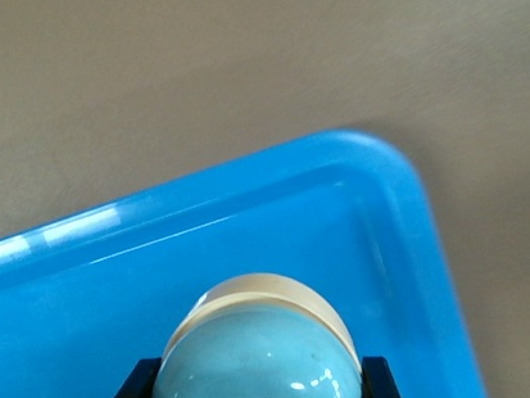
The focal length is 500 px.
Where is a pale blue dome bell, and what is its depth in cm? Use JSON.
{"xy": [259, 394], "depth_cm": 11.9}
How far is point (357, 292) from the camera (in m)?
0.236
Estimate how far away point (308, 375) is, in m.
0.122
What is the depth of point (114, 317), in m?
0.240
